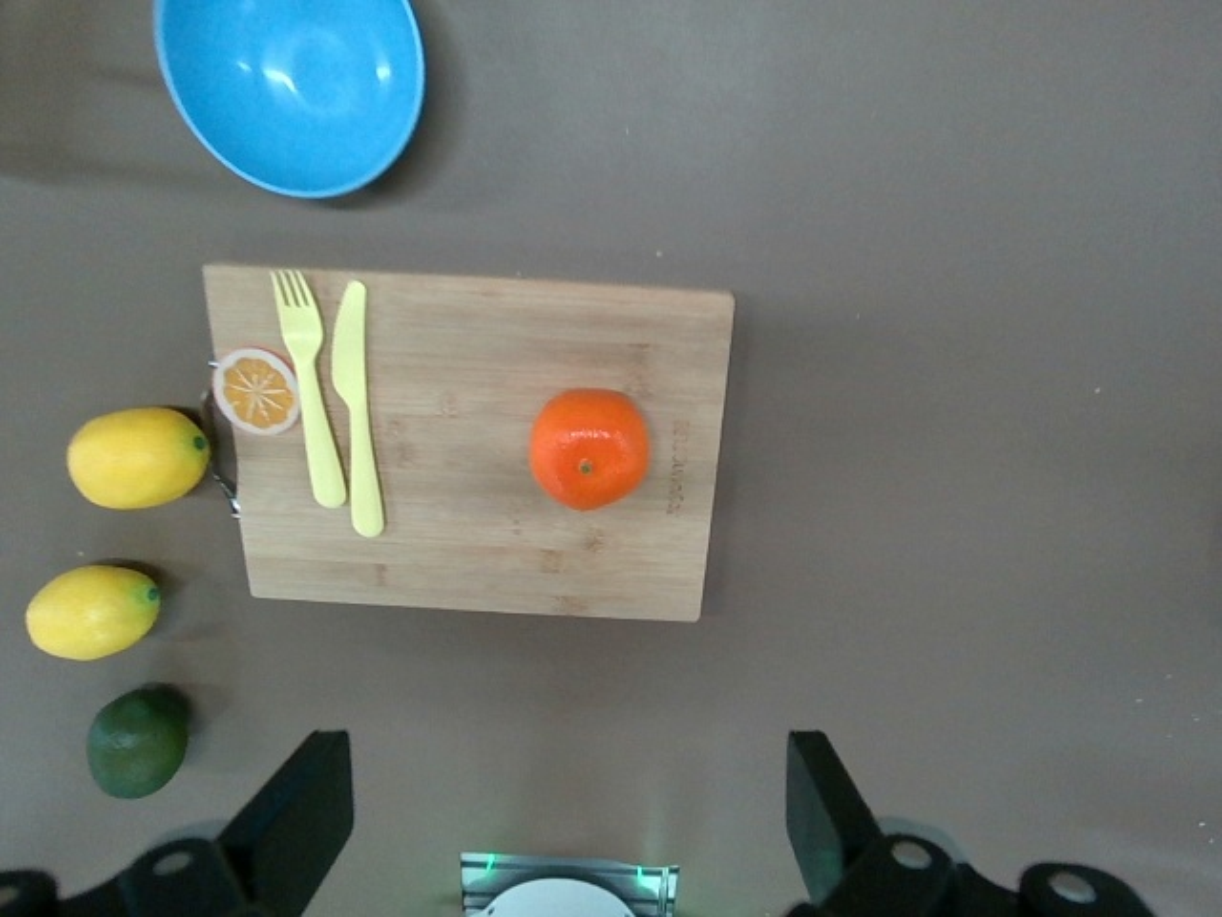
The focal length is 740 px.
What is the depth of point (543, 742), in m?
0.60
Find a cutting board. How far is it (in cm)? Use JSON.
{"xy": [468, 352], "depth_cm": 47.2}
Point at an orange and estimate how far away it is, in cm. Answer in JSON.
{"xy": [592, 434], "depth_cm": 43.3}
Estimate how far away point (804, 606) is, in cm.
54.9
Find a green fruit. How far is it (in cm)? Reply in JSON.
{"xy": [142, 730], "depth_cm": 54.0}
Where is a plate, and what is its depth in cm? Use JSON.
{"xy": [298, 90], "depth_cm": 42.1}
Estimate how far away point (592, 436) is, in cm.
43.3
